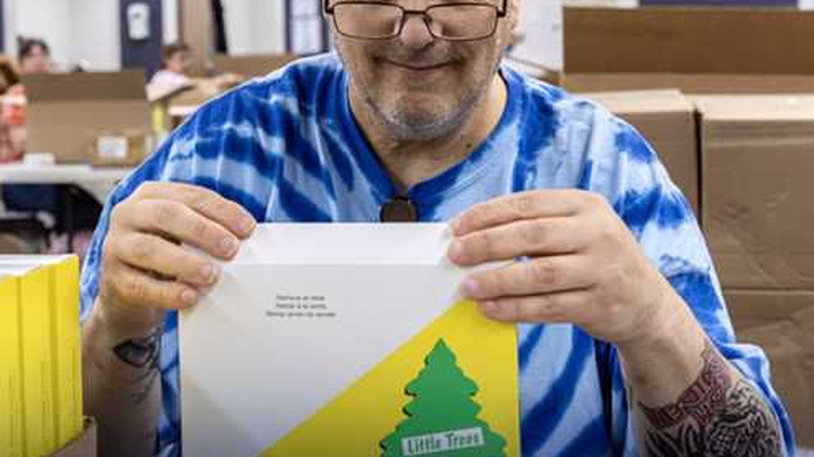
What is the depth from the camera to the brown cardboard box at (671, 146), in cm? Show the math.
Edges: (578, 94), (697, 217)
Real size across the view ~ 26.4 cm
Apparent size = sqrt((697 - 578)**2 + (217 - 94)**2) = 171 px
Focal length ~ 1150 px
Depth = focal length * real size / apparent size = 1150 * 26.4 / 171 = 177.5 cm
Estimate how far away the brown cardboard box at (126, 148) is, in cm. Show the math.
Edges: (87, 151), (156, 147)
Real size across the view ~ 28.7 cm
Apparent size = sqrt((156 - 87)**2 + (151 - 147)**2) = 69 px
Depth = focal length * real size / apparent size = 1150 * 28.7 / 69 = 478.3 cm
